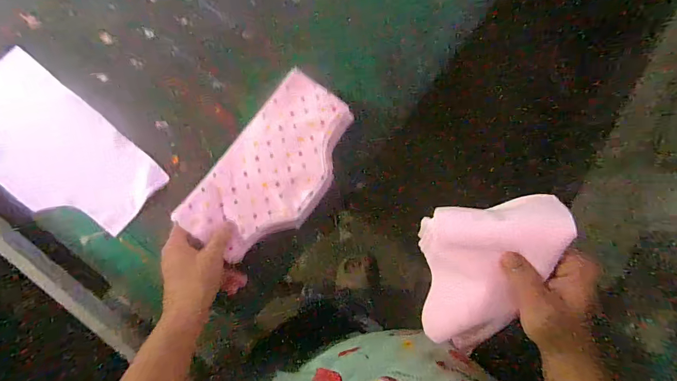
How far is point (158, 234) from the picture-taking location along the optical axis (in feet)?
1.815

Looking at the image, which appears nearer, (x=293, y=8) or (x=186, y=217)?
(x=186, y=217)

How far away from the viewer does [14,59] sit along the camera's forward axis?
586mm

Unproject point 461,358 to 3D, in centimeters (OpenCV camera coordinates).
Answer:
(14.8, 20.2, 44.7)

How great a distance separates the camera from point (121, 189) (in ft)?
1.828

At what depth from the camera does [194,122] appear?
1.952 feet

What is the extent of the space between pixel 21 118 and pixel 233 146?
1.102 ft

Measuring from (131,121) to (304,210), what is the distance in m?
0.311

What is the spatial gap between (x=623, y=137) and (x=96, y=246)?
65.2 centimetres

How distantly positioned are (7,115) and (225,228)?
387 millimetres

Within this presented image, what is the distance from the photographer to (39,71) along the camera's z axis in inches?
23.07

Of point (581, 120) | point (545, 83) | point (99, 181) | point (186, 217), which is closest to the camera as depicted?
point (581, 120)

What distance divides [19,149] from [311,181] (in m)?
0.447

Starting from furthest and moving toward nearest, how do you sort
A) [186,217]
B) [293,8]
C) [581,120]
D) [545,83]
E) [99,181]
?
[293,8], [99,181], [186,217], [545,83], [581,120]

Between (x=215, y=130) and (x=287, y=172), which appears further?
(x=215, y=130)

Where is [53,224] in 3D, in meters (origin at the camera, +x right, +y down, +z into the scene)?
(-0.424, 0.051, 0.551)

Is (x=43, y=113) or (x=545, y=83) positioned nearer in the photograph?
(x=545, y=83)

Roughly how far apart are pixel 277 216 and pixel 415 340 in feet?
0.814

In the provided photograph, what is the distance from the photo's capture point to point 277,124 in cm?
55.7

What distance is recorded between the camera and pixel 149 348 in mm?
414

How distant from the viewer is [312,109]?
1.833 feet

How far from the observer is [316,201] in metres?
0.549

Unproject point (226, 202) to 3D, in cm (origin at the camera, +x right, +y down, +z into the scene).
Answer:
(-16.0, 1.7, 53.1)
